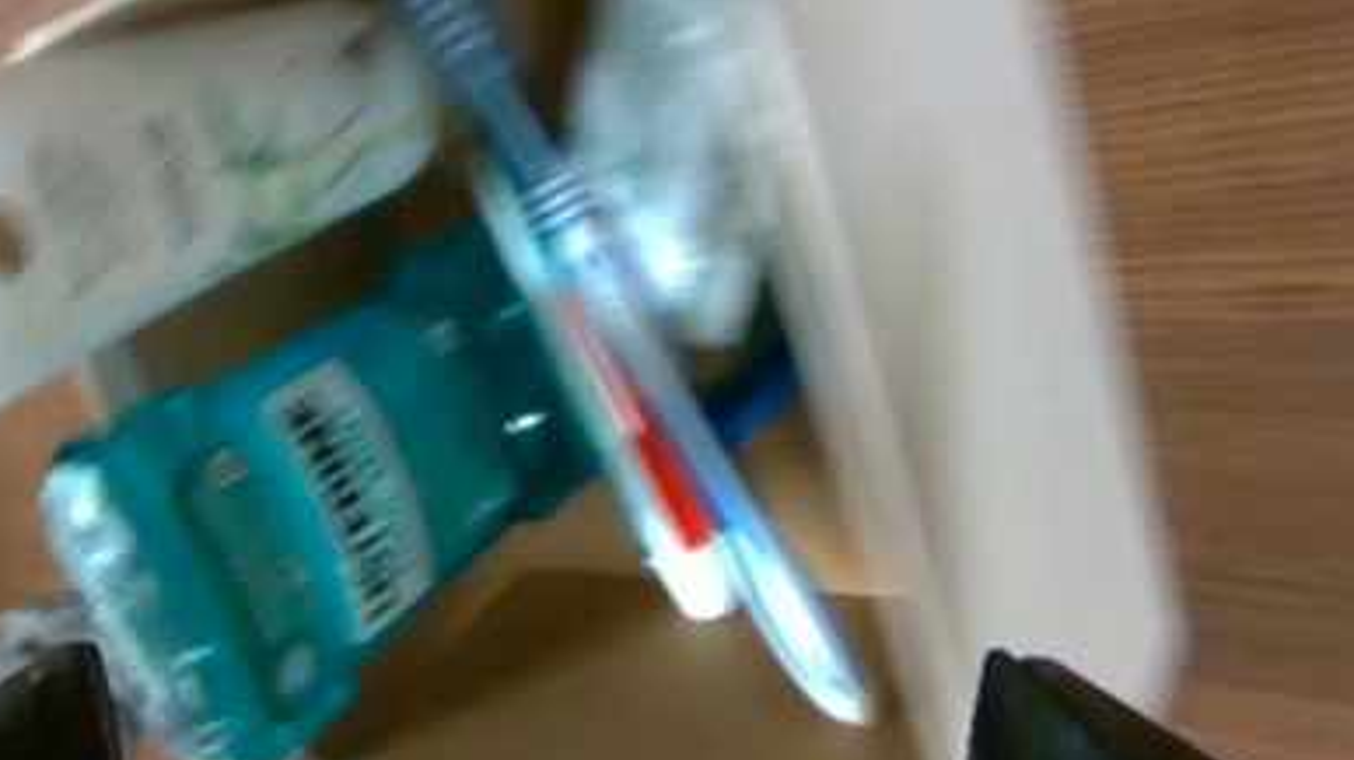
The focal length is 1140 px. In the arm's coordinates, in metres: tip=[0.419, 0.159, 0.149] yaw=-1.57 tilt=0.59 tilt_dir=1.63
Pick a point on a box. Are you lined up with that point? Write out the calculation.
Box: pixel (579, 744)
Where the gripper would land: (835, 403)
Error right in the image ≈ -0.063 m
Error up in the image ≈ -0.134 m
Image right, in the arm's axes = (cos(yaw), sin(yaw)) = (cos(-1.57), sin(-1.57)) = (0.001, -1.000)
Image up, in the arm's axes = (-sin(yaw), cos(yaw)) = (1.000, 0.001)
Move = error right · image right + error up · image up = -0.063 · (0.001, -1.000) + (-0.134) · (1.000, 0.001) = (-0.134, 0.063) m
Target = tip + move = (0.419, 0.159) + (-0.134, 0.063) = (0.285, 0.222) m
Length of the move = √((-0.134)² + 0.063²) = 0.148 m
Lined up (within 0.02 m)? 0.148 ≥ 0.02, so no
